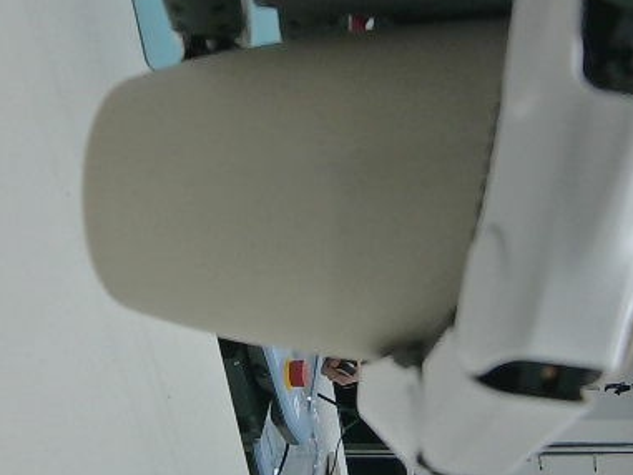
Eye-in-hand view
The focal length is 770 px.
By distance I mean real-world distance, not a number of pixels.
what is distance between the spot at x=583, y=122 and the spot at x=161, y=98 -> 8.1 cm
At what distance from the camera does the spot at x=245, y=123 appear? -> 12.4 cm
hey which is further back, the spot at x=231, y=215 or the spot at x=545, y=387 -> the spot at x=231, y=215
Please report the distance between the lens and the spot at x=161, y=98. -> 13.6 cm
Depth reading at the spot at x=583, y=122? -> 7.8 cm
